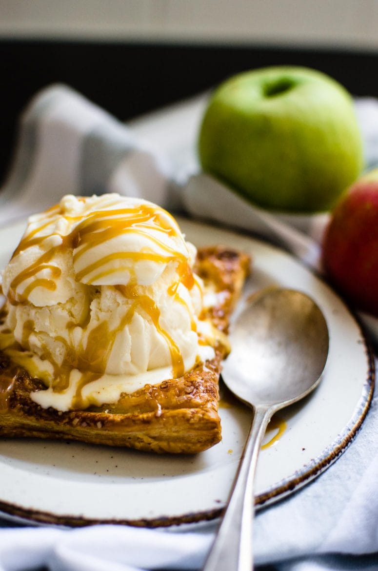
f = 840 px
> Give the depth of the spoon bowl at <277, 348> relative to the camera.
33.0 centimeters
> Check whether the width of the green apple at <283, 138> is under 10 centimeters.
yes
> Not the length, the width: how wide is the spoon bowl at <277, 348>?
4.8 centimeters
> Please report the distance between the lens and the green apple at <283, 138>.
40.5 centimeters
